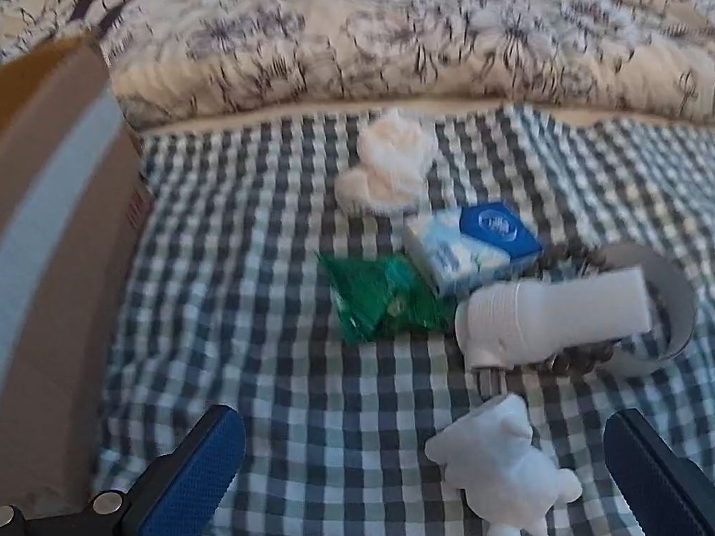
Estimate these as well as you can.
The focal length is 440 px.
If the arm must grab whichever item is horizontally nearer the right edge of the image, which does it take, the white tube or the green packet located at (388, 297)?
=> the white tube
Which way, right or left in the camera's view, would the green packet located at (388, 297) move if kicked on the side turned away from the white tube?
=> right
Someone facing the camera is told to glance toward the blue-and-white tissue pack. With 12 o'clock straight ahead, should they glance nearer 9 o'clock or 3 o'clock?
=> 9 o'clock
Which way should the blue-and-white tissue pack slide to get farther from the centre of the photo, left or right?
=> right
